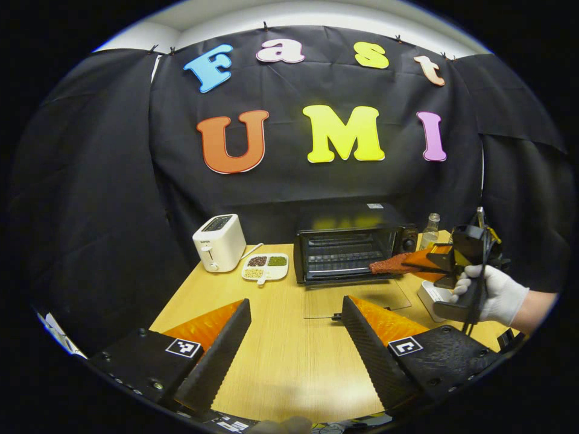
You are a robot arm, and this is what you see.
What is the direct line distance between the spot at (368, 273) and the wooden table at (288, 361)? Round it.
Just about 34 centimeters.
Tell me which of the spot at (291, 130) and the electric oven at (350, 251) is more distant from the lens.
The spot at (291, 130) is the farther one.
Give me the depth of the small divided plate at (265, 267). Round it.
Looks like 60 centimeters.
